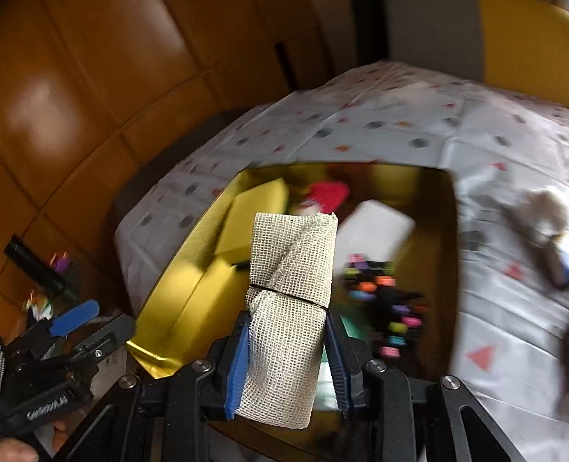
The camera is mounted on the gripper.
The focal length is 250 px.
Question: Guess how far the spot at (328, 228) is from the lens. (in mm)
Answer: Maybe 123 mm.

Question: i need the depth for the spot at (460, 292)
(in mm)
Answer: Close to 136 mm.

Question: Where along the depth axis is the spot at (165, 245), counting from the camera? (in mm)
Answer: Around 379 mm.

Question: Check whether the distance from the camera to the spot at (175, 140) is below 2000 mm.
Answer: Yes

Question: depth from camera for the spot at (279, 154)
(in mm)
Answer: The spot at (279, 154) sits about 441 mm away.

